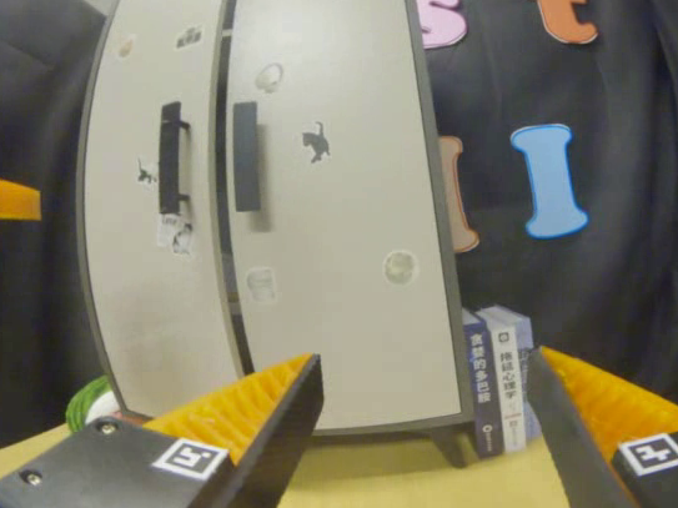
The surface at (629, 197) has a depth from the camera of 0.811 metres.
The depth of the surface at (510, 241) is 0.908 metres.
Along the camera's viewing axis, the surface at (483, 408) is 0.555 metres out.
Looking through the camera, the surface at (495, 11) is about 0.850 metres away.
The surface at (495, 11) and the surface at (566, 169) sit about 0.551 metres from each other.
